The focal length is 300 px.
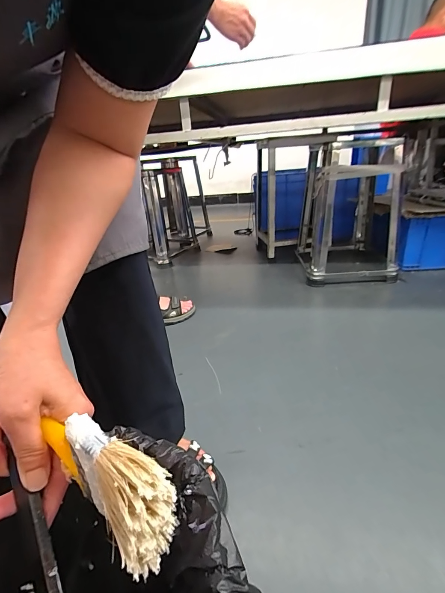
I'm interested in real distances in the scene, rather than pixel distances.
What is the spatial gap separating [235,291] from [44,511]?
1.444m

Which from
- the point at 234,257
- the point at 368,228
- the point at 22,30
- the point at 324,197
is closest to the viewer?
the point at 22,30

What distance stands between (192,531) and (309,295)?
116.8 centimetres

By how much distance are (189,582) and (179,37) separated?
38.5 centimetres

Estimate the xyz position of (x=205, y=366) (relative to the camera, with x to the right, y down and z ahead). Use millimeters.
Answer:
(-46, 190, 812)

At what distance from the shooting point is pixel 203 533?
20.2 cm

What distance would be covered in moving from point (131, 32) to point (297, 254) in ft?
4.420

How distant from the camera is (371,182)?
135.2cm

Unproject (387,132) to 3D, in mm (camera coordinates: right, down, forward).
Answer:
(1208, -1201, 2175)

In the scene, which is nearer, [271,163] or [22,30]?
[22,30]

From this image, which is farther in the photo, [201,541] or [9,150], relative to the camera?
[9,150]

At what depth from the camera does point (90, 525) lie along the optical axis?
29.2 centimetres

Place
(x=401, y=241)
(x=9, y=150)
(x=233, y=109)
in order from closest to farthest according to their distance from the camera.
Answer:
1. (x=9, y=150)
2. (x=401, y=241)
3. (x=233, y=109)

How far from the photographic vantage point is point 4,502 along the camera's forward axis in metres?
0.212

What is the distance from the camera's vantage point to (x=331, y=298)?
1.273 meters

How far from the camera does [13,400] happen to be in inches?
7.98

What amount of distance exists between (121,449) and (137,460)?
1.3 cm

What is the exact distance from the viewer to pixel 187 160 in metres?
2.064

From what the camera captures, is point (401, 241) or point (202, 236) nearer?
point (401, 241)

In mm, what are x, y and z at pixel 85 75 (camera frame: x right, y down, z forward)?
(-109, -176, 236)

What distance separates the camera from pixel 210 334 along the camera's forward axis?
0.954 meters

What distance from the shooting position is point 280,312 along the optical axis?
1.362 meters

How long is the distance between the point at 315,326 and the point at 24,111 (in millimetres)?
1120
